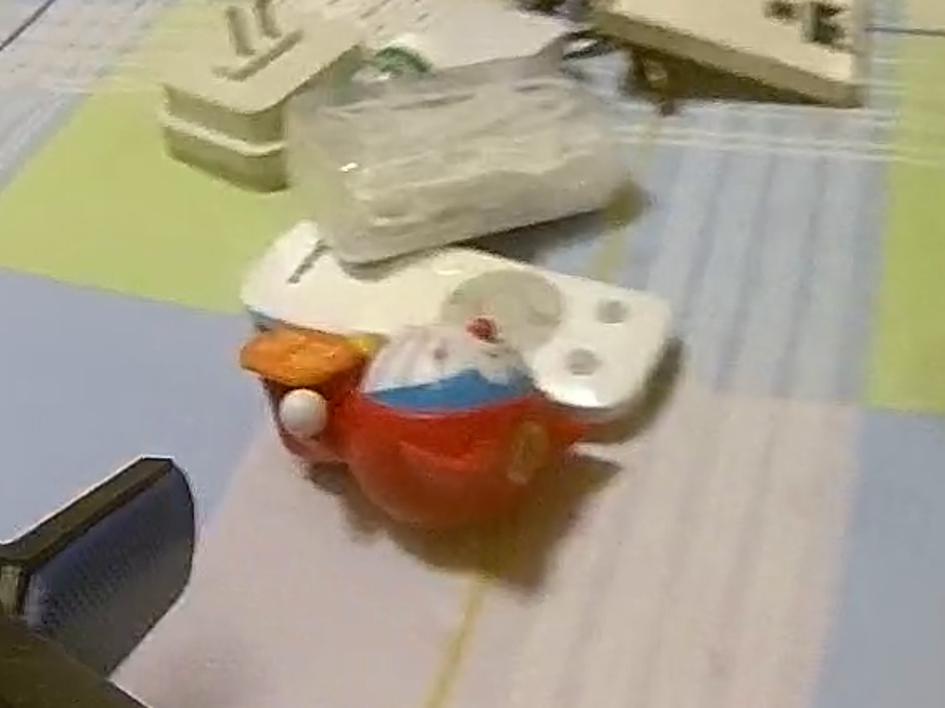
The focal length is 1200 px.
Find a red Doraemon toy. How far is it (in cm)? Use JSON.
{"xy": [439, 418], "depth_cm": 23.9}
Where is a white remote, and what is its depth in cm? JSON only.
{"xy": [591, 338], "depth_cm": 28.8}
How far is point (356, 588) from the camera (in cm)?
25.4
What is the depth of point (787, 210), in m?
0.34
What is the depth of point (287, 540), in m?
0.27
